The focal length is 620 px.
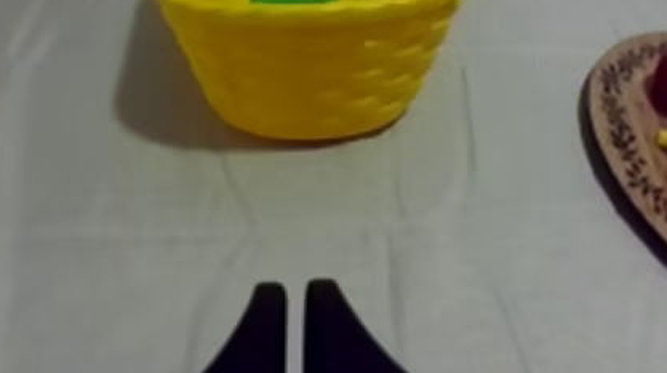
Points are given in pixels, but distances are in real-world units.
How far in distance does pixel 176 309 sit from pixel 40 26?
13.18 inches

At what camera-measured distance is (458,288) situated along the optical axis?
1.118ft

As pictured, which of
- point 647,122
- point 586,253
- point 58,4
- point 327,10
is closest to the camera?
point 327,10

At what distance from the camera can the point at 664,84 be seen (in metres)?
0.439

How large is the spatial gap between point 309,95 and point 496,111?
0.158m

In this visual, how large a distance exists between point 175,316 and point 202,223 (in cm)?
6.7

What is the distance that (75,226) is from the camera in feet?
1.176

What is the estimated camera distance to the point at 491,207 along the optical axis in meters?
0.384

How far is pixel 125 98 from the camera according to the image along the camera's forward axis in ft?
1.452

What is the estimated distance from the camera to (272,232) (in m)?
0.364

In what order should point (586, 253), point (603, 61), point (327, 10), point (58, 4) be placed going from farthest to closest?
point (58, 4) → point (603, 61) → point (586, 253) → point (327, 10)

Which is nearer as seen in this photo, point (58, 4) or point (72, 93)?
point (72, 93)

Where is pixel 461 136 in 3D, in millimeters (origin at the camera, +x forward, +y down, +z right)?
(428, -34, 90)

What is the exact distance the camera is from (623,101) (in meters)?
0.447

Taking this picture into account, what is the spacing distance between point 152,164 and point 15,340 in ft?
0.494

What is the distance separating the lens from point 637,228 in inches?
14.76

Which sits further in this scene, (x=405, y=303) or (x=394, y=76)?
(x=394, y=76)

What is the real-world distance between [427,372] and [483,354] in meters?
0.033

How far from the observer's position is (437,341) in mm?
316

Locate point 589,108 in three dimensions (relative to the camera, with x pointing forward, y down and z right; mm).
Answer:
(437, -58, 194)

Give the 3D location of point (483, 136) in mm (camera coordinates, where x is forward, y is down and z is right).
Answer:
(431, -35, 107)

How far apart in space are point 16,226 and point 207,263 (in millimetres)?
130

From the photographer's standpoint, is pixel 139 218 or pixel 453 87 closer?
pixel 139 218
